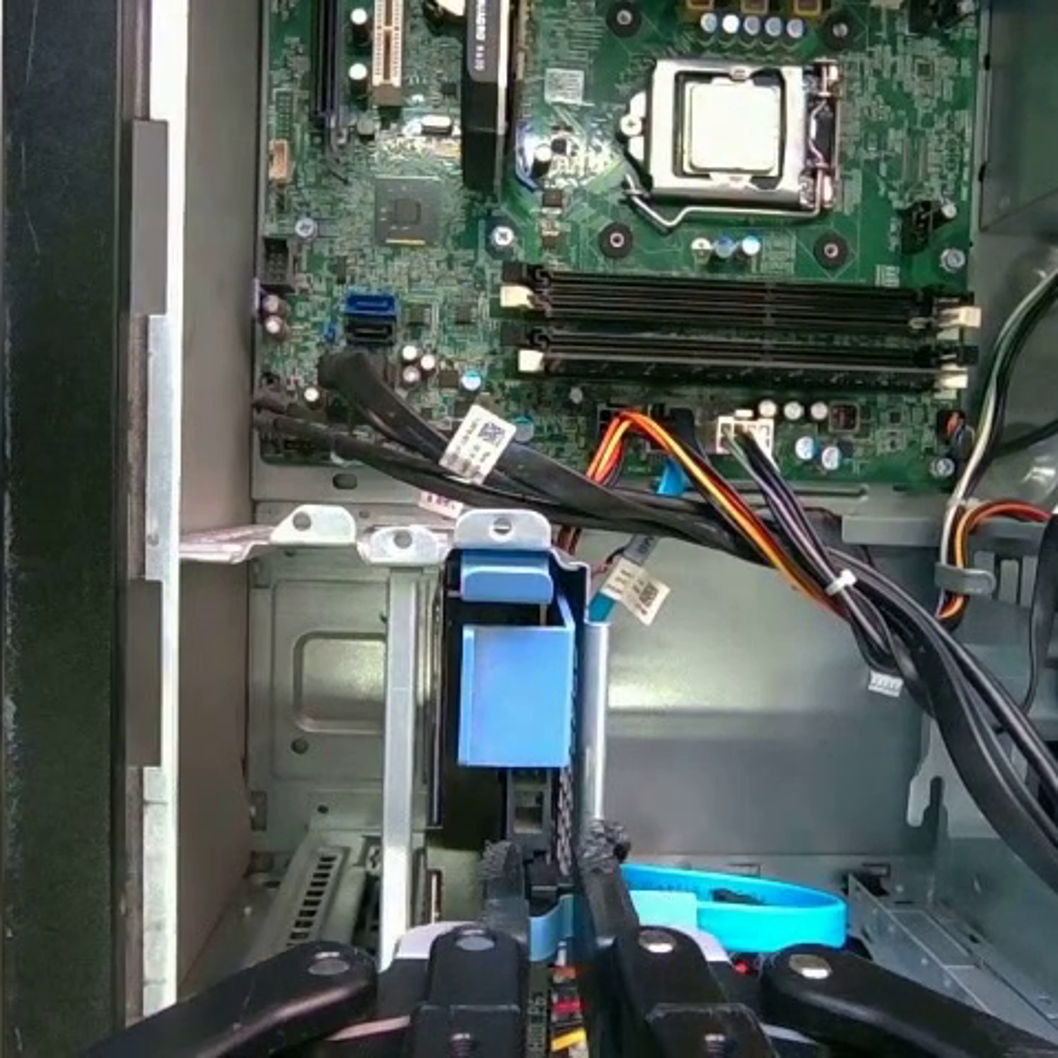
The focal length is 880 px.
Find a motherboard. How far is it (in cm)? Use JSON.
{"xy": [574, 210], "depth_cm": 29.7}
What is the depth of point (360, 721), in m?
0.317
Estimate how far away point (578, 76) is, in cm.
29.6
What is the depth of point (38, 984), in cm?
14.3
